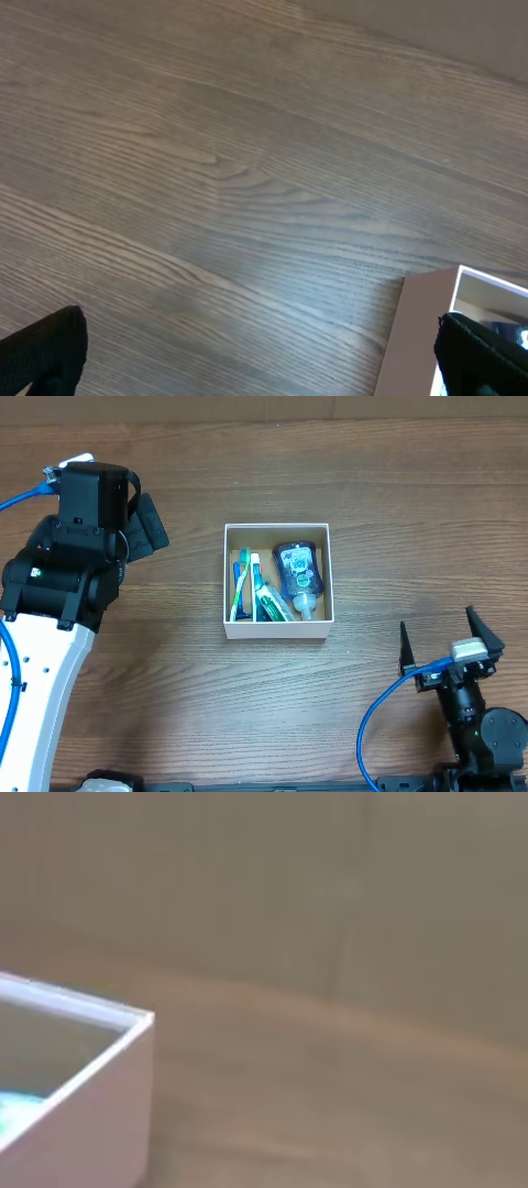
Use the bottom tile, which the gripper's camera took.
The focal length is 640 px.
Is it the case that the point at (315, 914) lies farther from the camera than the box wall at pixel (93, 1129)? Yes.
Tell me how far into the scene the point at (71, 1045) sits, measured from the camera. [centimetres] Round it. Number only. 36
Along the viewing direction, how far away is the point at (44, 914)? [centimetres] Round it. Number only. 71
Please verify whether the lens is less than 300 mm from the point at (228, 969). No.
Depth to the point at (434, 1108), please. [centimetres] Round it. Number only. 48
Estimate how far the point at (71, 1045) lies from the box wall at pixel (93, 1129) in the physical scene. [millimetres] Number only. 69
